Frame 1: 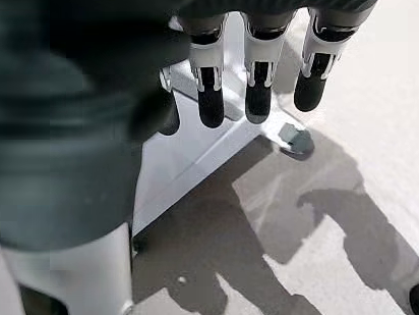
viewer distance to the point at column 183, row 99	426 mm
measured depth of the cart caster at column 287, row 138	566 mm
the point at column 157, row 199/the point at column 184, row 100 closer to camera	the point at column 184, row 100
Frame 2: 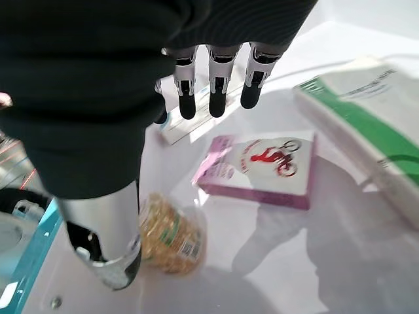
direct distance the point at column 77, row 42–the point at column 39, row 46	7 mm
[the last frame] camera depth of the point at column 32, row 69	40 mm
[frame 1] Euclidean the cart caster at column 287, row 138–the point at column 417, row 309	360 mm
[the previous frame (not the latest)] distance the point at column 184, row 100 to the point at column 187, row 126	59 mm
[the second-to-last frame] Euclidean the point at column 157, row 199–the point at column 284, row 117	287 mm
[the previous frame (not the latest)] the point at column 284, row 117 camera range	555 mm
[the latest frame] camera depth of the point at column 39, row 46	40 mm
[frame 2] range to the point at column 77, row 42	41 mm
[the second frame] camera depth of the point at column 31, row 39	39 mm
